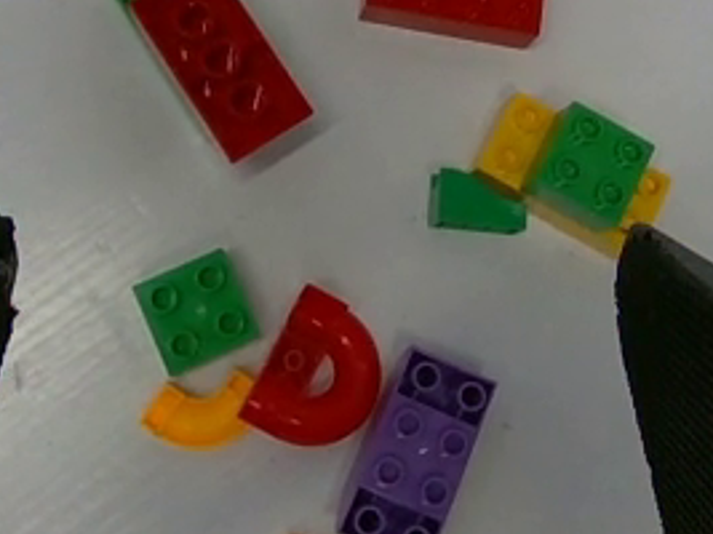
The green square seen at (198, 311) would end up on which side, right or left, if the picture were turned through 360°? left
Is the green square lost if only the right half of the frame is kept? yes
